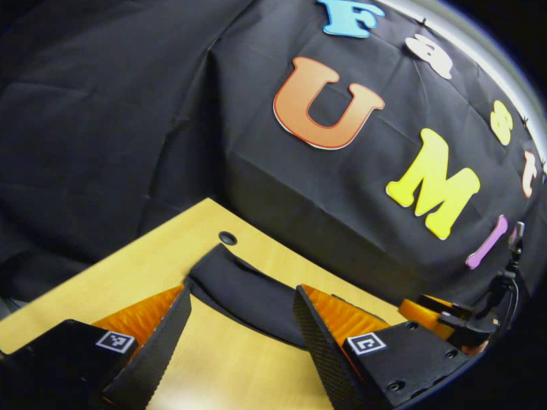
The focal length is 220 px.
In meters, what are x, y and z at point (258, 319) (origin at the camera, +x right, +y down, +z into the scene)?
(-0.023, 0.246, 0.355)

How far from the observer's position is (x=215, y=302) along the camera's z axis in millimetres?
337

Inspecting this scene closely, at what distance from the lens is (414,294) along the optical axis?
2.308 feet

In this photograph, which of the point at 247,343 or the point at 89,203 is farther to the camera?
the point at 89,203

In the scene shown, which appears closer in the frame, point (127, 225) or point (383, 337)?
point (383, 337)

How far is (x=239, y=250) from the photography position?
1.776 feet

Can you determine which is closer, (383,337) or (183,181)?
(383,337)

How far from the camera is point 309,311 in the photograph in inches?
4.28

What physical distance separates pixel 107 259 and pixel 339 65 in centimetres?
81.3

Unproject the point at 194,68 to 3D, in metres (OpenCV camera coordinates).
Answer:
(-0.238, -0.511, 0.531)

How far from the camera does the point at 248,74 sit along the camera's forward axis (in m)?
0.55

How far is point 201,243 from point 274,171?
1.057ft

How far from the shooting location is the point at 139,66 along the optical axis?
0.41m

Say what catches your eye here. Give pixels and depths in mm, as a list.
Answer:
- jeans (242, 288): 410 mm
- table (141, 267): 308 mm

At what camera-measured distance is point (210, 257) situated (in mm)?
431

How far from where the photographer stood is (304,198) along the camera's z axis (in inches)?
25.58

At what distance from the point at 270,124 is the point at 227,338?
0.61m

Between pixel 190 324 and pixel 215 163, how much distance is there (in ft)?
1.81
